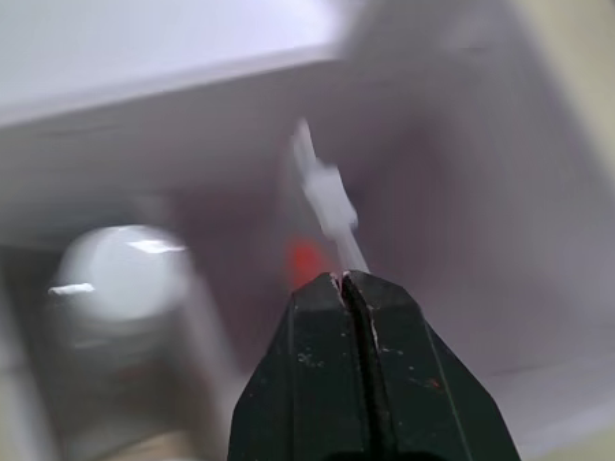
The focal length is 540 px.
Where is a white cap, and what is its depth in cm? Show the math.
Position in the image: (125, 275)
Edges: (89, 233), (156, 318)
Size in pixels = √((156 - 89)² + (318 - 233)²) = 108 px
Actual size ≈ 2.4 cm
Distance = focal length × actual size / size in pixels = 540 × 2.4 / 108 = 12.0 cm
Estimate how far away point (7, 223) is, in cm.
14.2
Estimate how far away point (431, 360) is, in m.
0.07
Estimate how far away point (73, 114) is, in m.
0.11
